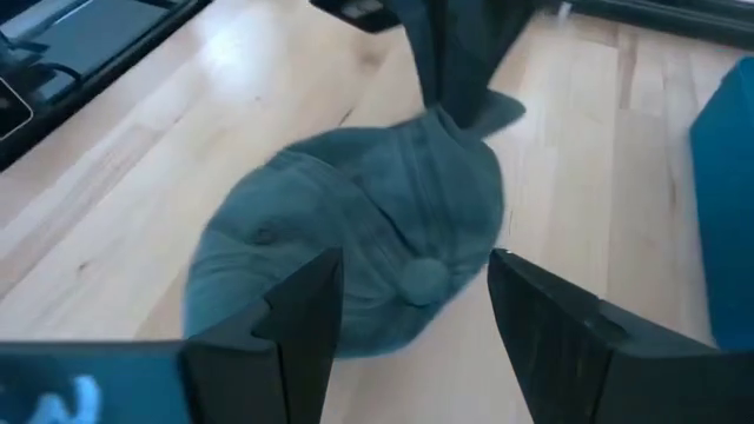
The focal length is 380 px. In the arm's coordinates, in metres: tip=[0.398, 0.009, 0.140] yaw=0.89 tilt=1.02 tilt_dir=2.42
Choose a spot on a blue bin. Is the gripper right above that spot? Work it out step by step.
Blue bin: pixel (723, 125)
Spot straight below the gripper: (377, 396)
Gap right in the picture: about 0.274 m
Gap up in the picture: about 0.192 m
Picture right, in the arm's axes = (cos(yaw), sin(yaw)) = (cos(0.89), sin(0.89)) = (0.629, 0.777)
Picture up, in the arm's axes = (-sin(yaw), cos(yaw)) = (-0.777, 0.629)
Move = gap right * picture right + gap up * picture up = 0.274 * (0.629, 0.777) + 0.192 * (-0.777, 0.629) = (0.023, 0.334) m
Target = tip + move = (0.398, 0.009) + (0.023, 0.334) = (0.421, 0.343) m
Length of the move = sqrt(0.023^2 + 0.334^2) = 0.335 m
Lined up (within 0.02 m)? 0.335 >= 0.02, so no
